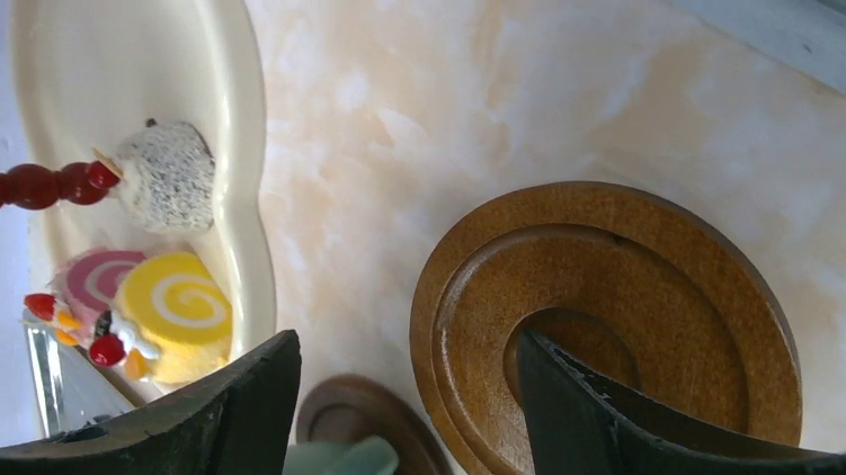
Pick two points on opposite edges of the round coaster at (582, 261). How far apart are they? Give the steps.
True span ≈ 11.2 cm
Edges: (423, 396), (763, 281)
Apparent span = √((763 − 423)² + (396 − 281)²) = 359 px
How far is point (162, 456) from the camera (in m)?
0.068
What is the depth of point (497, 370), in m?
0.158
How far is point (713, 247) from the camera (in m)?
0.115
